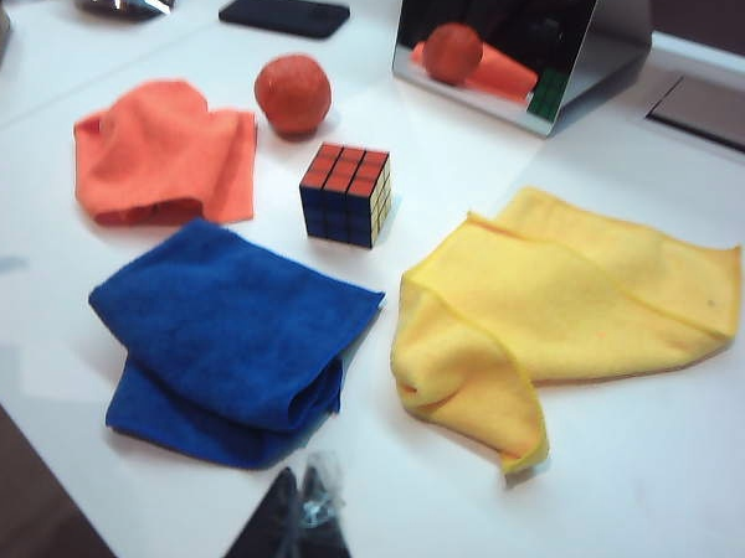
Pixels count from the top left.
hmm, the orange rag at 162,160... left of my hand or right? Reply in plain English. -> Relative to my fingers, the orange rag at 162,160 is on my left.
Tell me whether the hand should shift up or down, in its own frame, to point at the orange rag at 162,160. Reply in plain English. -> To aim directly at the orange rag at 162,160, the end effector must shift, in its own frame, down.
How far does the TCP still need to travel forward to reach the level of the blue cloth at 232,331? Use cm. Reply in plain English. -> Along where the gripper points, the separation between its tips and the blue cloth is 23.2 centimetres.
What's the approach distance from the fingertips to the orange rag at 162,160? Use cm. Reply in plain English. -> In the pointing direction, the distance still to close between the jaws and the orange rag at 162,160 is 39.5 centimetres.
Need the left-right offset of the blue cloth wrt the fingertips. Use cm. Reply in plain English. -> The side-to-side move that centers the gripper on the blue cloth is 7.7 centimetres left.
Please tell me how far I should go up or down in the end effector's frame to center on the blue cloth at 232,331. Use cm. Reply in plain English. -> The up/down offset of the blue cloth at 232,331 from the tool axis, in the gripper frame, is 15.7 centimetres down.
